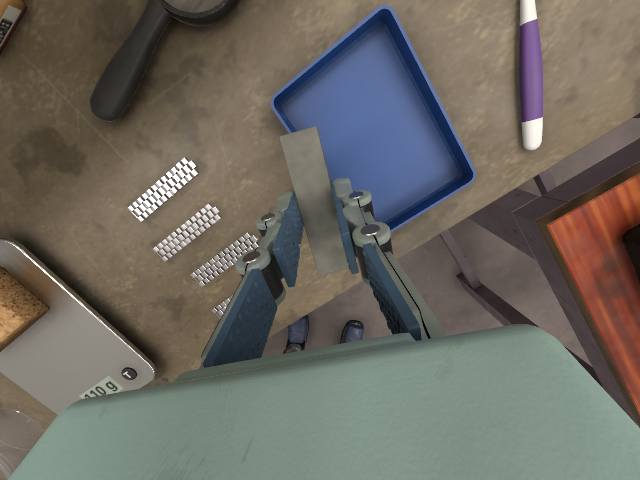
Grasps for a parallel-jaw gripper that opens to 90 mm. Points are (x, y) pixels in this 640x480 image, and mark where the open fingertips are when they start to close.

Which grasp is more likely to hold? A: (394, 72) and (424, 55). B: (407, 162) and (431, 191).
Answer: A

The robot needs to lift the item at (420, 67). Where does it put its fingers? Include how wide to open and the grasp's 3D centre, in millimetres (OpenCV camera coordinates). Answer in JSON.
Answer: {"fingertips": [[414, 111], [442, 91]], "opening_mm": 26, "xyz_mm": [90, -116, 220]}

